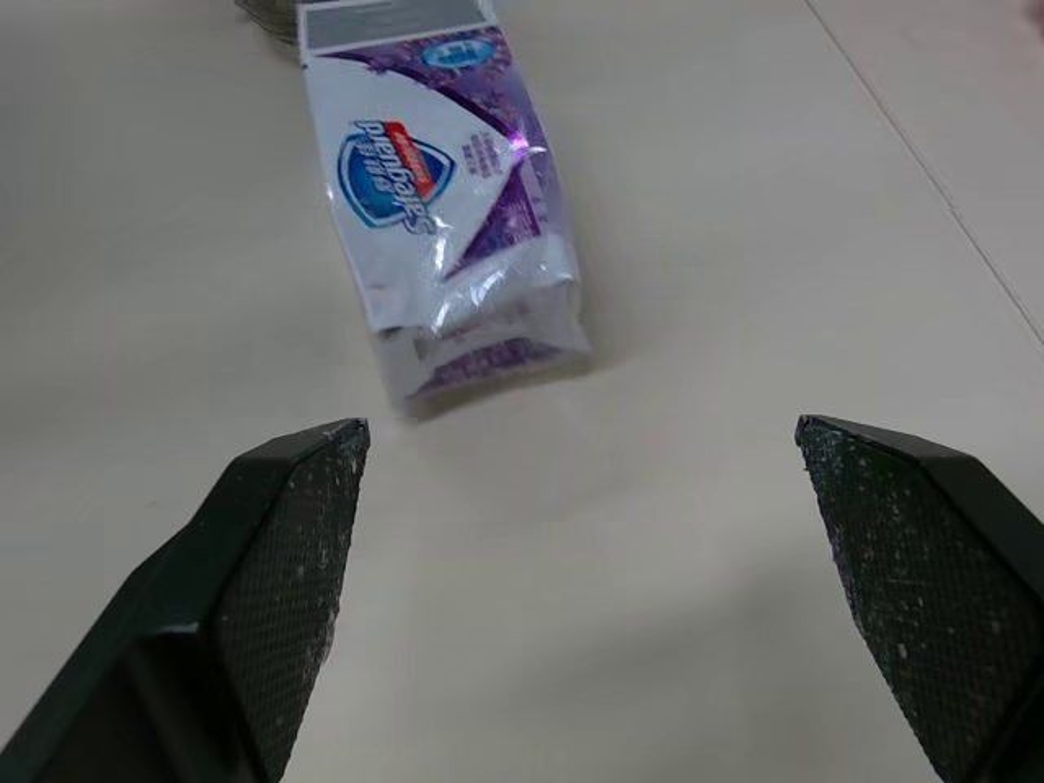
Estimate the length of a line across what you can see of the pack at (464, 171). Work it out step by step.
True span ~ 5.7 cm
Opposite edges: (332, 213), (547, 145)
Span in pixels = sqrt((547 - 332)**2 + (213 - 145)**2) = 225 px
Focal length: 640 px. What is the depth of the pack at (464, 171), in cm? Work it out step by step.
Depth = focal length * true span / span in pixels = 640 * 5.7 / 225 = 16.2 cm
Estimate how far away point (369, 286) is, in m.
0.148
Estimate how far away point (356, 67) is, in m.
0.178
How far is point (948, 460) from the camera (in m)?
0.073
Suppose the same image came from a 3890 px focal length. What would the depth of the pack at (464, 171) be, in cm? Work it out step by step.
Depth = focal length * true span / span in pixels = 3890 * 5.7 / 225 = 98.5 cm
